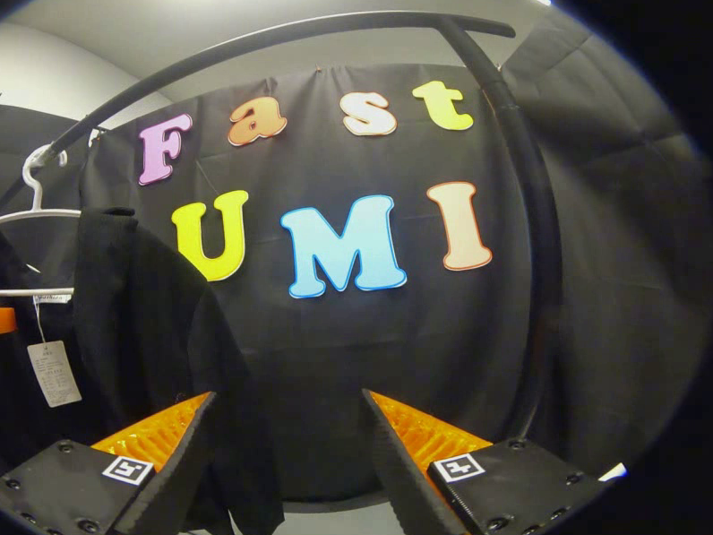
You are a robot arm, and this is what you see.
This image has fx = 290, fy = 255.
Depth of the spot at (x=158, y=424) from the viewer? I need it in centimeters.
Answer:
8.8 centimeters
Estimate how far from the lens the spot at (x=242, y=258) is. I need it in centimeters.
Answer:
83.5 centimeters
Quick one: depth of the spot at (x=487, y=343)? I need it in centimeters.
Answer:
84.7 centimeters
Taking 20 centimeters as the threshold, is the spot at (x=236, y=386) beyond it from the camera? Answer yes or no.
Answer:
yes
